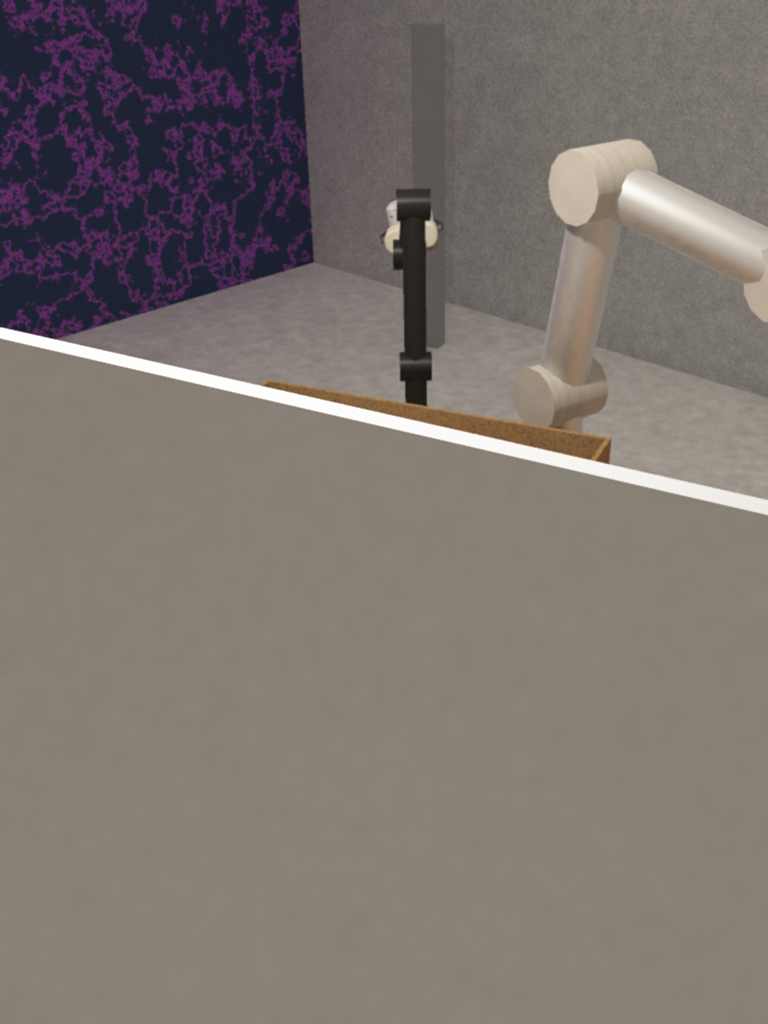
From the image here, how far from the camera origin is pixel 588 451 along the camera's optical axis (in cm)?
170.0

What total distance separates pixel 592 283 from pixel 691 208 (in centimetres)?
18.7

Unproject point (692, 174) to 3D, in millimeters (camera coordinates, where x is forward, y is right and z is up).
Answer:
(4324, 1191, 1303)

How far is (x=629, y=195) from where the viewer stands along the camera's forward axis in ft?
5.19

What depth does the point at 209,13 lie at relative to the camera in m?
5.21

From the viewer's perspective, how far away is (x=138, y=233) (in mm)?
5346

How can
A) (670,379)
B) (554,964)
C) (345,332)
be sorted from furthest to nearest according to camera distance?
1. (345,332)
2. (670,379)
3. (554,964)

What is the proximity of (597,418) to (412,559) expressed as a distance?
11.493 feet

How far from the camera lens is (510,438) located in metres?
1.75

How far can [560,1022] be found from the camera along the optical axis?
1.09 meters

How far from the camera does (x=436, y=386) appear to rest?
182.08 inches

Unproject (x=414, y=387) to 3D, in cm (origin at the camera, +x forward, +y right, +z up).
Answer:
(198.1, 5.4, 22.0)

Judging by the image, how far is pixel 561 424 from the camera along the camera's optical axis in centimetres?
183.6

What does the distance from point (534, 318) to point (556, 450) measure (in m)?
3.56

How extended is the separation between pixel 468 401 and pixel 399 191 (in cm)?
266.0

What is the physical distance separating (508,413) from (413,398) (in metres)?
2.43

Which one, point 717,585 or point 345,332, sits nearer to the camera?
point 717,585

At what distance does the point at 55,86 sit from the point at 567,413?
12.600 ft

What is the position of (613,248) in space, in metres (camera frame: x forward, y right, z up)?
(1.665, 0.341, 0.392)

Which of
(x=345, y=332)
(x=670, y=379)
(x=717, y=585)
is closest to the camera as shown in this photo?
(x=717, y=585)

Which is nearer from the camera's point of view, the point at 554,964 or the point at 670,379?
the point at 554,964

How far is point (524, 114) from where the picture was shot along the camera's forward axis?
4.79m

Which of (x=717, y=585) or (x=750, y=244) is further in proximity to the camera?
(x=750, y=244)
